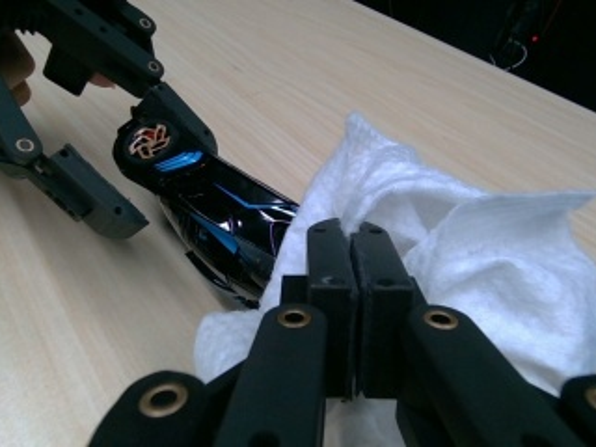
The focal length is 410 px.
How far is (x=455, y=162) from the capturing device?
28.6cm

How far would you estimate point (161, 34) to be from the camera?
1.270ft

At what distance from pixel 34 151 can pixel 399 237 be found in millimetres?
126

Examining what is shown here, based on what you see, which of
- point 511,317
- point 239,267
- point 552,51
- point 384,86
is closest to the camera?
point 511,317

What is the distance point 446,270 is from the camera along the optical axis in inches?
4.55

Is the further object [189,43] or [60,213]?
[189,43]

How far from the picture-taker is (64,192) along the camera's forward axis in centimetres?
15.3

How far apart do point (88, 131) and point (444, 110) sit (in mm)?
273

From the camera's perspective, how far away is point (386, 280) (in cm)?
7.4

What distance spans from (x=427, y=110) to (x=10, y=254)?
0.998 feet

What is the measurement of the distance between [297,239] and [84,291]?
0.123 m

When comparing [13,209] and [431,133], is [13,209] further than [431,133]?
No

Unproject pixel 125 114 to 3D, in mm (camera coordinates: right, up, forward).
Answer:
(-119, 76, 282)

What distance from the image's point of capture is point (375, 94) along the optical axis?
13.71 inches

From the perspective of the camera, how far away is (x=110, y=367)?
0.156 m

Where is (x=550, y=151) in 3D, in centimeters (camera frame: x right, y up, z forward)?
(19.9, 5.6, 31.4)

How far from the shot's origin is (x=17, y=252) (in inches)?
7.44
